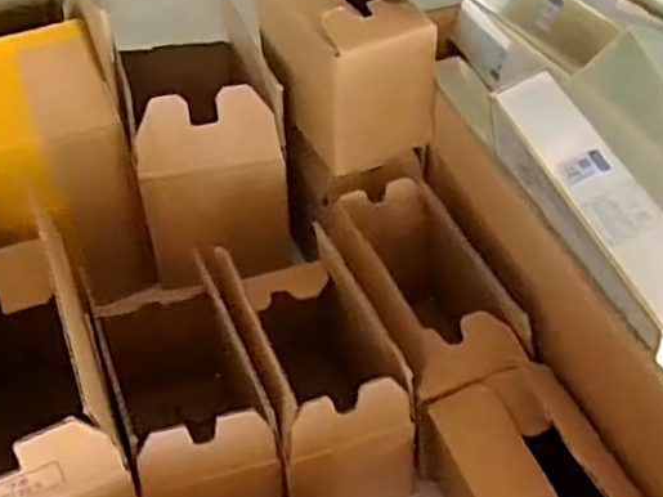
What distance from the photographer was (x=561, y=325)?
0.534m

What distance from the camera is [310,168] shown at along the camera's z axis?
719 millimetres

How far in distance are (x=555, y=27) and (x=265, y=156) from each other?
265 millimetres

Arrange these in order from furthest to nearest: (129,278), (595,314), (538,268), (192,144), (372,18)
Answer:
(129,278) → (192,144) → (372,18) → (538,268) → (595,314)

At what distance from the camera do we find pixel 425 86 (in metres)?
0.646

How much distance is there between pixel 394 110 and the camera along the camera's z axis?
637mm

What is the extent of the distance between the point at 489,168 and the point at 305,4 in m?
0.195

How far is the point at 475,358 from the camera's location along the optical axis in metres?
0.569

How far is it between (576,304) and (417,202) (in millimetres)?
187

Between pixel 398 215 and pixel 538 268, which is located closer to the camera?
pixel 538 268

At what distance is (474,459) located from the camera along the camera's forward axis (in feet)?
1.705

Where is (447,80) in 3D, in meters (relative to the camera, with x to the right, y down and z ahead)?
(0.120, -0.174, 0.820)

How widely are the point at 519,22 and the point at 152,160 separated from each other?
331 mm

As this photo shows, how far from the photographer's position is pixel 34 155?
2.139ft

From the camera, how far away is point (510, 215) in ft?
1.887

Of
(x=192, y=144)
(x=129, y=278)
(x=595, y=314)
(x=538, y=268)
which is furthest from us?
(x=129, y=278)

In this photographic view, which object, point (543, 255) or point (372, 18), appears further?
point (372, 18)

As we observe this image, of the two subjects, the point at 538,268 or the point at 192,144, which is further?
the point at 192,144

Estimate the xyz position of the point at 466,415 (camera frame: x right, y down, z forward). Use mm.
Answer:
(92, 113, 542)

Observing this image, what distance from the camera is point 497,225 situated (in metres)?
0.598

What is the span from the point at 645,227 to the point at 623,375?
0.092 meters

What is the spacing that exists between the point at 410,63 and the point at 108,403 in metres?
0.333

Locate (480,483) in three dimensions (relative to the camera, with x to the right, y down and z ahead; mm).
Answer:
(95, 150, 508)
